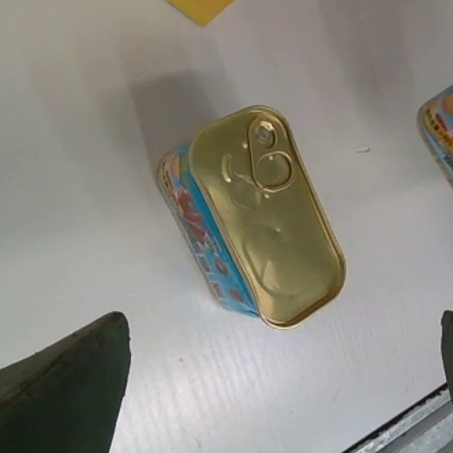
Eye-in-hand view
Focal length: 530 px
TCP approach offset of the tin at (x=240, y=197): 0.094 meters
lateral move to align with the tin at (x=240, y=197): Left: 0.020 meters
